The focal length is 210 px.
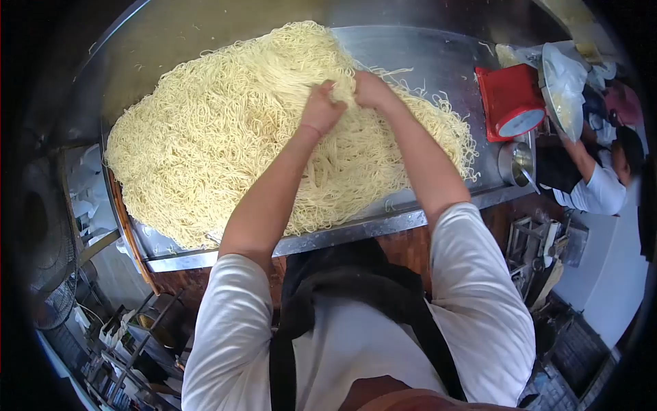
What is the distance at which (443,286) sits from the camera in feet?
0.820

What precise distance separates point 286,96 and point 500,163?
0.725 m

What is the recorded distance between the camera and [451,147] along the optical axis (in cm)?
51.7

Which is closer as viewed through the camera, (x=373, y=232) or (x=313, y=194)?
(x=313, y=194)

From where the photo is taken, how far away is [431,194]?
0.341 metres

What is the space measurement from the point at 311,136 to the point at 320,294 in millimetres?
260

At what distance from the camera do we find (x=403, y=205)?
1.926 ft

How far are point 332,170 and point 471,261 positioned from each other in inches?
13.51

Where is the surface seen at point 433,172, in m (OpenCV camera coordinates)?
(0.173, -0.061, 0.332)

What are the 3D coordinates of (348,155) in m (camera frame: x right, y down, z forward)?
(0.034, -0.119, 0.468)

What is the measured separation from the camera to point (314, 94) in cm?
36.9

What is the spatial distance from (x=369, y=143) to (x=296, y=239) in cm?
31.4

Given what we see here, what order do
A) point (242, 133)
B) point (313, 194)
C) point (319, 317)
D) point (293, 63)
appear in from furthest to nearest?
point (313, 194) → point (242, 133) → point (293, 63) → point (319, 317)

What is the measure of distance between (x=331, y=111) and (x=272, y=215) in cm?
22.1

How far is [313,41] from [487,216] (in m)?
2.180

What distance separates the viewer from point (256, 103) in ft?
1.444

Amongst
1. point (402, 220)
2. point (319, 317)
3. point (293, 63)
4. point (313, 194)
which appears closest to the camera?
point (319, 317)

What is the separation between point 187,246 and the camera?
0.570m

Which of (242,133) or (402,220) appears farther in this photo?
(402,220)

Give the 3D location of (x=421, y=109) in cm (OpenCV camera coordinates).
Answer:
(21.5, -24.0, 44.6)

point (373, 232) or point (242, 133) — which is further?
point (373, 232)

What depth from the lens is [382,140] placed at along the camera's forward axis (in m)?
0.458

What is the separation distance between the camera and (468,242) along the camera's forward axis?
24.5cm
